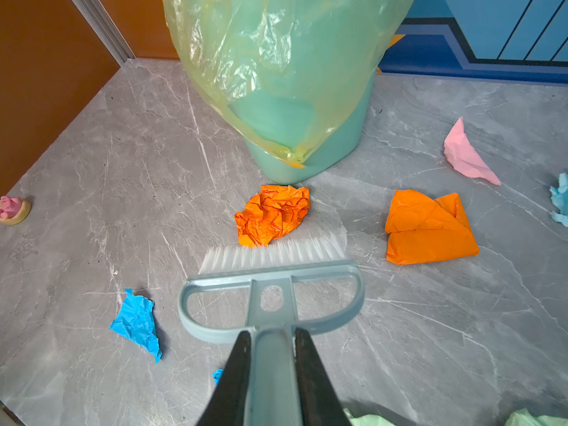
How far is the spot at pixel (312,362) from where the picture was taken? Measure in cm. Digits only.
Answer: 6.9
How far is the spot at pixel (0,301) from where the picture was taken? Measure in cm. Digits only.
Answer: 39.4
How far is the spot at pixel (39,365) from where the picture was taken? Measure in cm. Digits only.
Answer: 33.8
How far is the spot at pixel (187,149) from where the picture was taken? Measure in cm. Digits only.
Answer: 48.0
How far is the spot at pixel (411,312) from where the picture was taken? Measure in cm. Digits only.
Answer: 29.8
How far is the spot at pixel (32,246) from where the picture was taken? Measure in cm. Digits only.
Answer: 43.6
